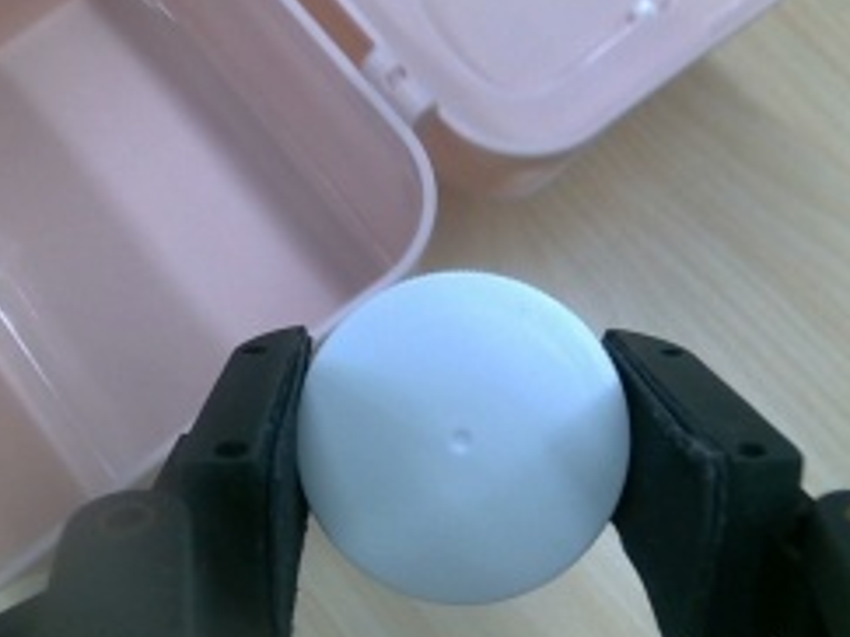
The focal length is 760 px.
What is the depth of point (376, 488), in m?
0.083
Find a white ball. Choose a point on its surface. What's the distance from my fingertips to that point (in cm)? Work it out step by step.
Where the fingertips would meet: pixel (447, 386), depth ≈ 11.2 cm
White ball: pixel (463, 446), depth ≈ 8.2 cm
Forward = object depth - fingertip depth = 8.2 - 11.2 = -3.0 cm
Right of the fingertips ≈ -0.1 cm
Down from the fingertips ≈ 0.5 cm
Total distance = sqrt(forward^2 + right^2 + down^2) = sqrt((-3.0)^2 + (-0.1)^2 + 0.5^2) = 3.0 cm
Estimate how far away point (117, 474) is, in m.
0.291
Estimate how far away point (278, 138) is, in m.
0.309
